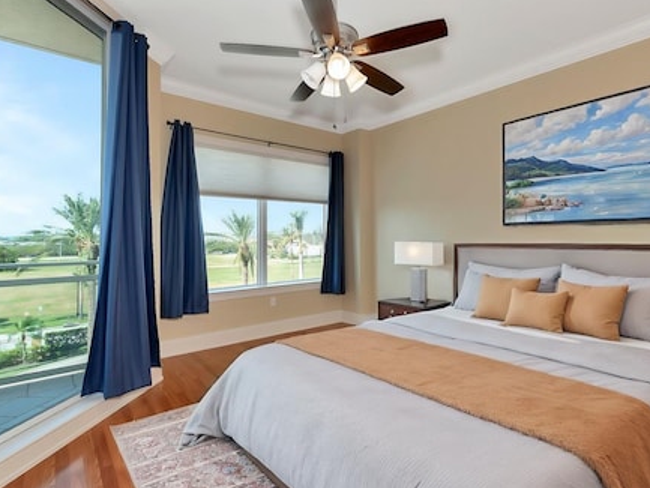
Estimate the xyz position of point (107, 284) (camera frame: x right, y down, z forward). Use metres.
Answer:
(-1.51, 0.28, 2.83)

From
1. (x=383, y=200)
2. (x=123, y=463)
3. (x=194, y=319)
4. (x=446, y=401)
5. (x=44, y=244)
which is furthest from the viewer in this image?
(x=383, y=200)

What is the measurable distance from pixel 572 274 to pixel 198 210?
3592 millimetres

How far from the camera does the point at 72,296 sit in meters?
2.98

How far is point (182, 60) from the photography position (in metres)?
3.72

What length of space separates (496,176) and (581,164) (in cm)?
80

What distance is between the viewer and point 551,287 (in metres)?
3.17

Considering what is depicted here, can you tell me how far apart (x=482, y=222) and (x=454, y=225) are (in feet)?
1.15

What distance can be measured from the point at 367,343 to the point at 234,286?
272cm

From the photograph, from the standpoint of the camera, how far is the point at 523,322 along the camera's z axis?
110 inches

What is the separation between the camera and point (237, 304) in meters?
4.75

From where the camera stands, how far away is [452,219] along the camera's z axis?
4.32 meters

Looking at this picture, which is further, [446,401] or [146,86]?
[146,86]

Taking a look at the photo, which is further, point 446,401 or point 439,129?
point 439,129

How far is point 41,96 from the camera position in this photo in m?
2.64

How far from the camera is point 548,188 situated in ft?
11.3

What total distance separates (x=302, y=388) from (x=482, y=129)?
3.30m

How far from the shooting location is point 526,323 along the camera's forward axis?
9.08ft

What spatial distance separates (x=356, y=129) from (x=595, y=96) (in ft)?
9.54

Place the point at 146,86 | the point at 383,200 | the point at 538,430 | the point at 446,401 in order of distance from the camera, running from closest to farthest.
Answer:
the point at 538,430
the point at 446,401
the point at 146,86
the point at 383,200

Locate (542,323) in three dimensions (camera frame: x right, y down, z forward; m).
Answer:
(1.53, 0.56, 2.69)

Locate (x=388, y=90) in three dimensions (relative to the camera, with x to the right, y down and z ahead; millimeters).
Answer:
(475, -1139, 2873)

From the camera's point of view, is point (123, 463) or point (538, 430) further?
point (123, 463)
